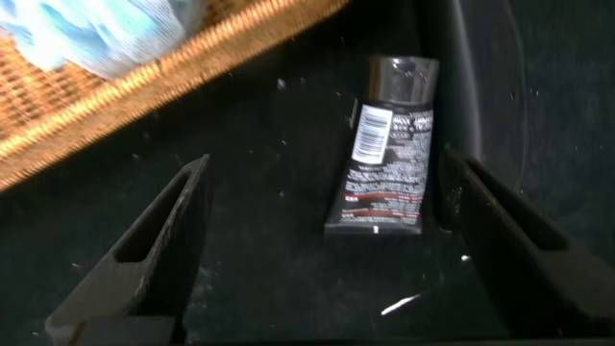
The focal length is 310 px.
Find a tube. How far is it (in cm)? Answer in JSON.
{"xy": [390, 144], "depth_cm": 19.6}
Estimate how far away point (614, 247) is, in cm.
25.7
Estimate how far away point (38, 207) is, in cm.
22.3
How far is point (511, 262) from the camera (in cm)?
8.0
